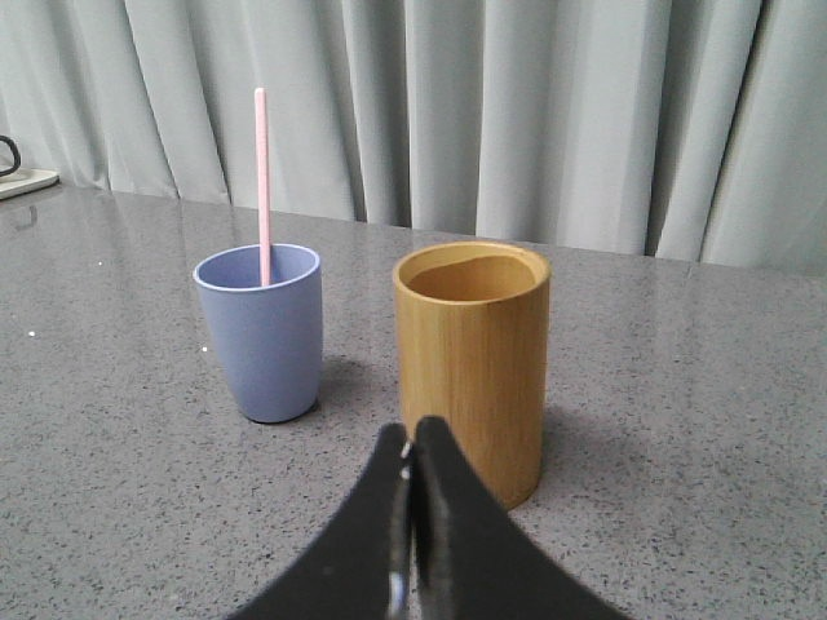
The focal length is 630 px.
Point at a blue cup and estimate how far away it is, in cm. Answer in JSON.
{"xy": [265, 328], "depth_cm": 38.3}
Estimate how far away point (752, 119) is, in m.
0.58
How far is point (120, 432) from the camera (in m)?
0.42
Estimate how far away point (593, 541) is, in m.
0.33
